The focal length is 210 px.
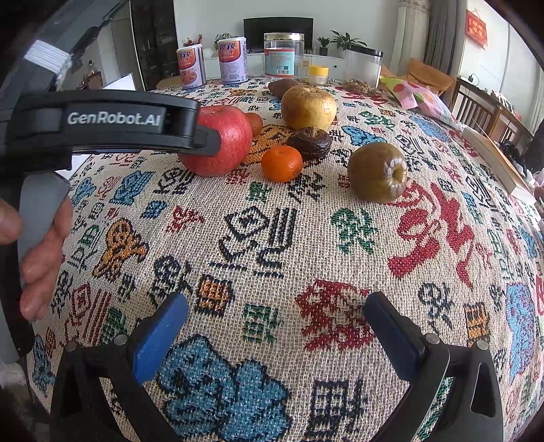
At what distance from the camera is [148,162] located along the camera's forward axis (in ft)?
0.651

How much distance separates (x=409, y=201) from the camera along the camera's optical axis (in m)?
0.155

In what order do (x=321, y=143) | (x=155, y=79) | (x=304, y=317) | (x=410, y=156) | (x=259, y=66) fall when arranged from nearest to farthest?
(x=304, y=317) < (x=321, y=143) < (x=410, y=156) < (x=259, y=66) < (x=155, y=79)

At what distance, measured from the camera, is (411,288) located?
11.1 cm

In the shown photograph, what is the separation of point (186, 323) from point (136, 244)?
0.247ft

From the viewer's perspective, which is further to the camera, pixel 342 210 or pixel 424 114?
pixel 424 114

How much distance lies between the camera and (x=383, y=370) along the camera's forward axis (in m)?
0.083

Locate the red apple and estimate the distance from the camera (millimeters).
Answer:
(232, 140), 143 millimeters

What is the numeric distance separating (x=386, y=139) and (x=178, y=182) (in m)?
0.248

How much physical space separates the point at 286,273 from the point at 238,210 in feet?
0.196

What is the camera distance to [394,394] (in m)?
0.074

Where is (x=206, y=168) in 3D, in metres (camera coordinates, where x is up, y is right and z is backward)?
(0.051, -0.054, -0.154)

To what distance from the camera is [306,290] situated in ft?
0.373

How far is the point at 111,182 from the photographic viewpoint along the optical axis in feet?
0.601

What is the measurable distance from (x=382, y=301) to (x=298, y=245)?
0.202 ft

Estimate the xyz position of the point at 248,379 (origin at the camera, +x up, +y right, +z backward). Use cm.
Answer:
(-7.2, -1.3, -8.5)

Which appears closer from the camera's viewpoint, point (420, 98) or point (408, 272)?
point (408, 272)

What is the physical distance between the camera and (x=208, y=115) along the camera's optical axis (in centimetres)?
13.6
